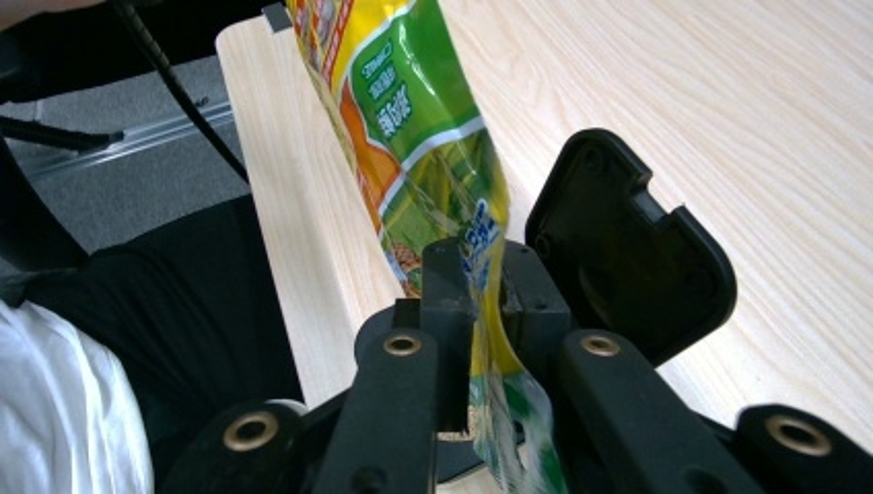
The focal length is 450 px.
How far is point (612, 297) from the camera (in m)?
0.153
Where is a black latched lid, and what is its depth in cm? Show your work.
Position in the image: (637, 264)
Edges: (550, 177), (698, 337)
Apparent size = √((698 - 550)² + (337 - 177)²) = 218 px
Actual size ≈ 7.2 cm
Distance from the camera = focal length × actual size / apparent size = 450 × 7.2 / 218 = 14.9 cm
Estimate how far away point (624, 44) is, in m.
0.395
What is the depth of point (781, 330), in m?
0.262
